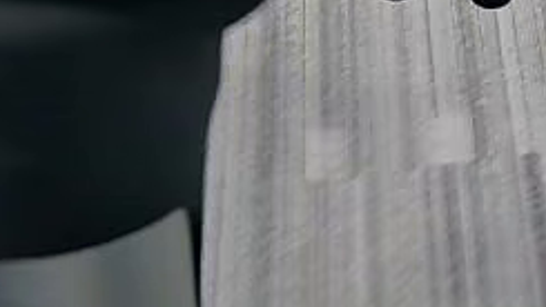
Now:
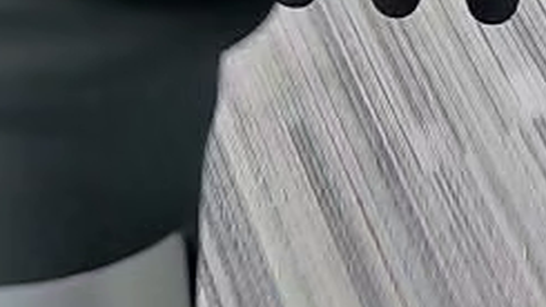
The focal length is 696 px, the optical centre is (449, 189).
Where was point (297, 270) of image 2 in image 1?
hidden
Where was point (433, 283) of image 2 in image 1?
out of view
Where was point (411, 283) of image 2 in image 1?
[222, 298]
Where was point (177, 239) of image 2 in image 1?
on the gripper
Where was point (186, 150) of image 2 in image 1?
on the gripper
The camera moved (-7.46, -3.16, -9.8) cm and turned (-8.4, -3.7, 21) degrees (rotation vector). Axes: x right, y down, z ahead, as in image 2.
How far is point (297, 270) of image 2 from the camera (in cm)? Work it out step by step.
In image 1: hidden, so can't triangulate
Estimated depth ≈ 67.0 cm
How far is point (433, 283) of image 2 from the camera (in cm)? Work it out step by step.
In image 1: out of view, so can't triangulate
Estimated depth ≈ 63.6 cm
